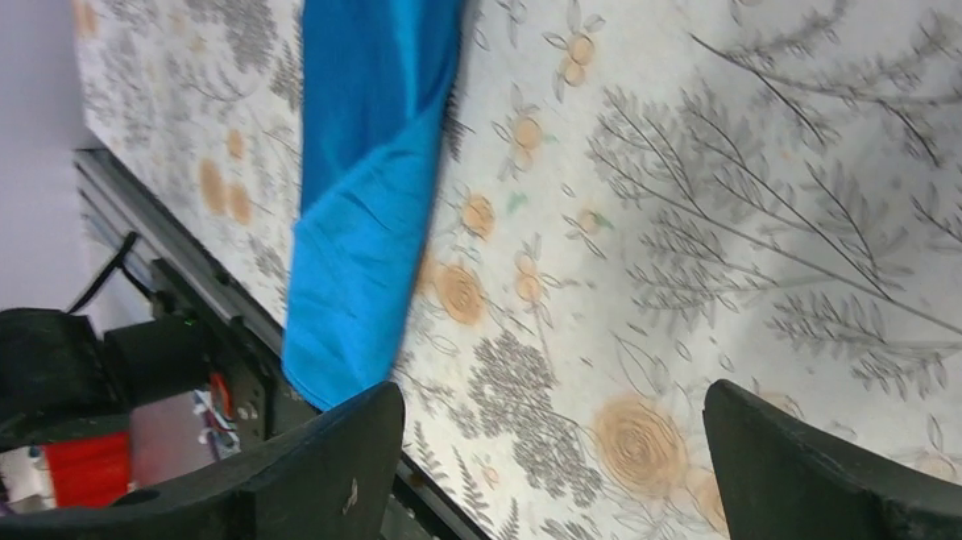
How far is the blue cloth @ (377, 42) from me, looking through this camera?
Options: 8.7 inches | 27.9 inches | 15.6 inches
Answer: 8.7 inches
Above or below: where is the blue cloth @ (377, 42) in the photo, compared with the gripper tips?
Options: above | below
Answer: above
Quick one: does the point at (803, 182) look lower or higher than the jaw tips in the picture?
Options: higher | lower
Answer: higher
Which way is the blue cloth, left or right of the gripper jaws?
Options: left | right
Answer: left
